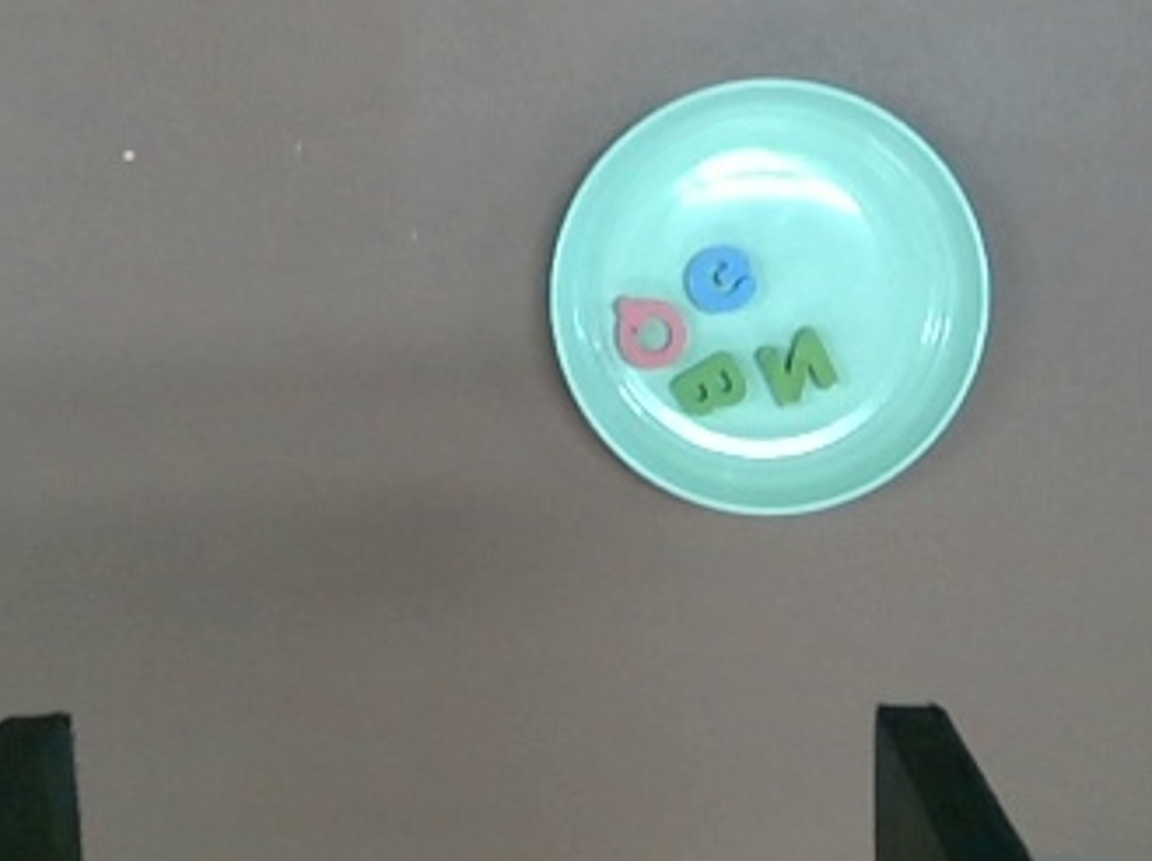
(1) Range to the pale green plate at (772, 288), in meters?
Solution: Close to 0.63 meters.
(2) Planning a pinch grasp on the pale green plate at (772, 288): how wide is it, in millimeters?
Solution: The pale green plate at (772, 288): about 198 millimeters.
